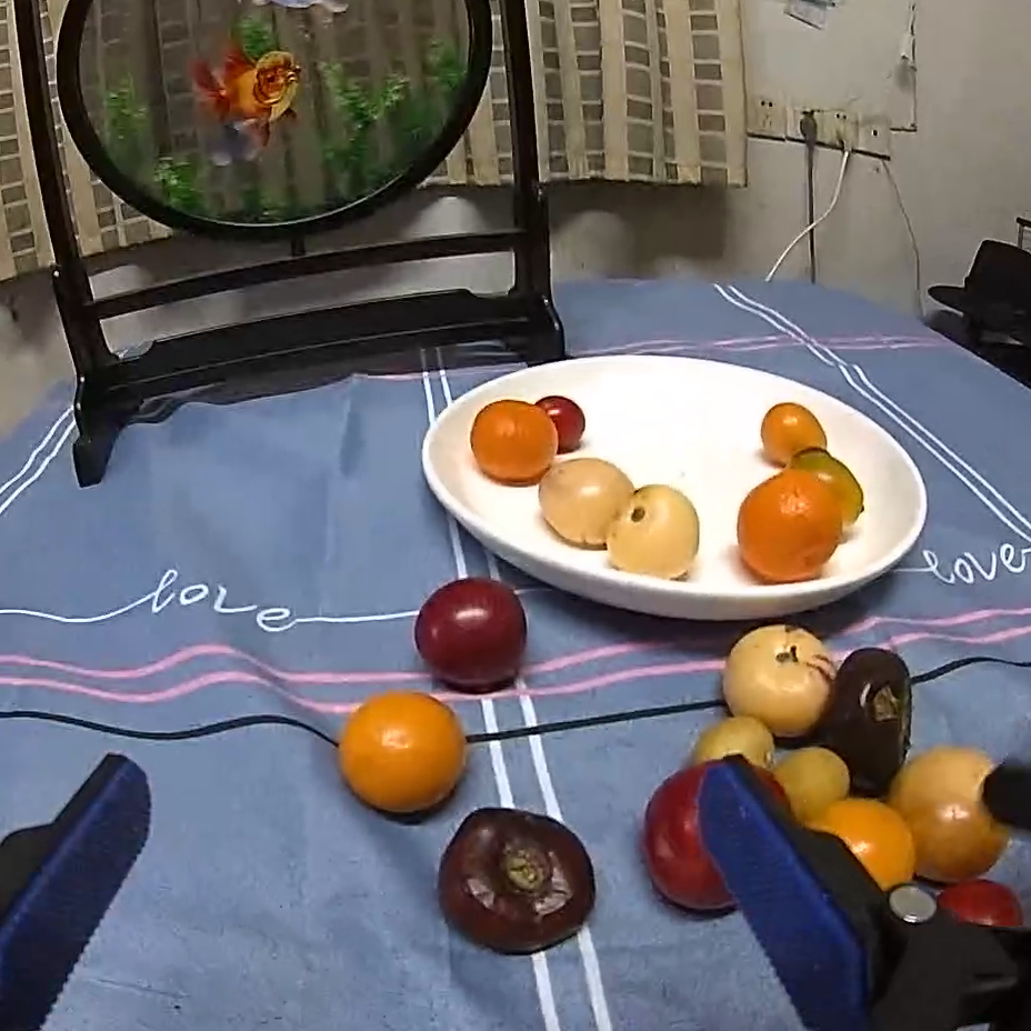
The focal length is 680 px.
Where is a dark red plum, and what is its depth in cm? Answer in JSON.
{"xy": [469, 633], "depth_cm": 23.1}
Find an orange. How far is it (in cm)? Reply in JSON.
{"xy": [399, 751], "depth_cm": 19.0}
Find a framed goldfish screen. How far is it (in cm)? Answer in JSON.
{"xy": [277, 37], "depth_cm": 35.3}
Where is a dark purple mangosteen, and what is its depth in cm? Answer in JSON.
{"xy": [517, 879], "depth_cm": 16.4}
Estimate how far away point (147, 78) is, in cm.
35.3
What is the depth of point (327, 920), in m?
0.17
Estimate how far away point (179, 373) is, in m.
0.48
